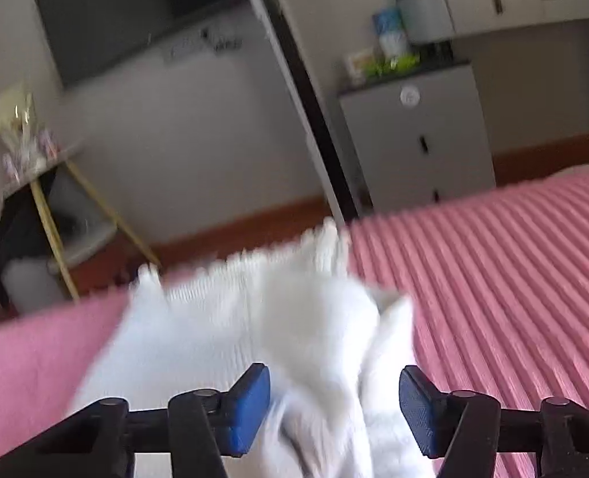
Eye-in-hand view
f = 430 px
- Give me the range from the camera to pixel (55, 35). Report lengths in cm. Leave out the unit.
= 151.6
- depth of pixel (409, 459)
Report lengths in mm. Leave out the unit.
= 151
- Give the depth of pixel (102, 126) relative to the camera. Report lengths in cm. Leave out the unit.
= 178.8
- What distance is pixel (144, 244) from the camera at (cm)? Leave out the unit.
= 199.8
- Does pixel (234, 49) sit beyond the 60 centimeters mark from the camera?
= Yes.
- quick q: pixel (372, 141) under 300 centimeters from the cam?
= Yes.
